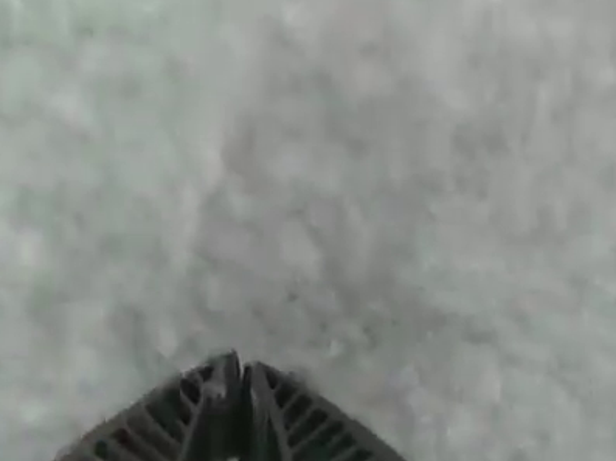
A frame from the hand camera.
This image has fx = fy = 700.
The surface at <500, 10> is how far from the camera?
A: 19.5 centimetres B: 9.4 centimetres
A: 19.5 centimetres
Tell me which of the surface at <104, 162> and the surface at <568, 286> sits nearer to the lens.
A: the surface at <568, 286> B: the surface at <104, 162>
B: the surface at <104, 162>
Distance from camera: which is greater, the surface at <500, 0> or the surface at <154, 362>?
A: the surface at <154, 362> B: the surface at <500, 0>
B: the surface at <500, 0>
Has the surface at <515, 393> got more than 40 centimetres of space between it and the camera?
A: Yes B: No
B: No
